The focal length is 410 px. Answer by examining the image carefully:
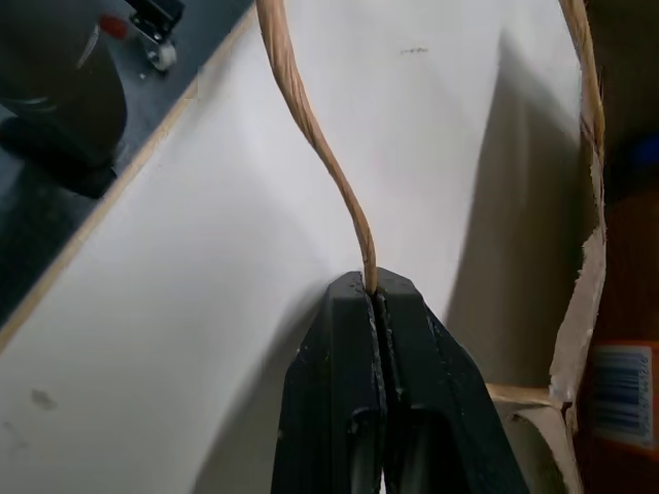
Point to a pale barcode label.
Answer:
(621, 395)

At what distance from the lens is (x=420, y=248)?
0.118 meters

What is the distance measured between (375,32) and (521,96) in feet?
0.243

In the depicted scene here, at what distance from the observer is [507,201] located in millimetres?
144

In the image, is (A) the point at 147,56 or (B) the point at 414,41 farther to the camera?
(A) the point at 147,56

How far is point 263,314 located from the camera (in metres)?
0.088

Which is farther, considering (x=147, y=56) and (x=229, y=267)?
(x=147, y=56)

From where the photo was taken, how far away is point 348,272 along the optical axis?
3.89 inches

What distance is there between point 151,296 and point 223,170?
0.100 feet

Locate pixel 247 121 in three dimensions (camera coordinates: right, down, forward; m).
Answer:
(-0.018, -0.028, 0.091)

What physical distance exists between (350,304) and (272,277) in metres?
0.021

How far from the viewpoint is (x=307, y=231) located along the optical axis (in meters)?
0.098

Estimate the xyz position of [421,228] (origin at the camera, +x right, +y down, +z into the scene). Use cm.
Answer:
(2.8, -0.5, 12.0)

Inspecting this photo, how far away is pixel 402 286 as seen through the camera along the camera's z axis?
85 mm

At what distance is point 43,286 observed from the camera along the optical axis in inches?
2.60

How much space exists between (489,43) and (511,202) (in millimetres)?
66

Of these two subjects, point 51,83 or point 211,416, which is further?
point 51,83

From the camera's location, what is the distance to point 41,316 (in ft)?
0.213
